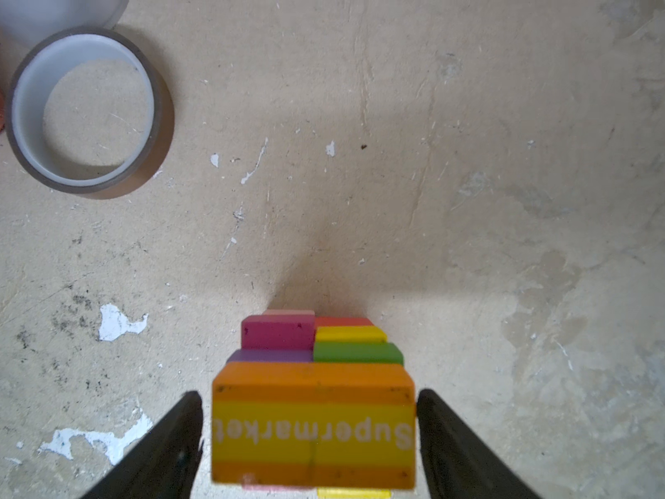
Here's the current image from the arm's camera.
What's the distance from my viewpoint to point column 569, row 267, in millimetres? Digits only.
179
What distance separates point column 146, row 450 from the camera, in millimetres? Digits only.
65
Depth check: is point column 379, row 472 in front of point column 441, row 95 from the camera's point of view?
yes
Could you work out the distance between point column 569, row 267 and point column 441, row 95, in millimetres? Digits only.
122
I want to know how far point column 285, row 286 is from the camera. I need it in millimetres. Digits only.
168
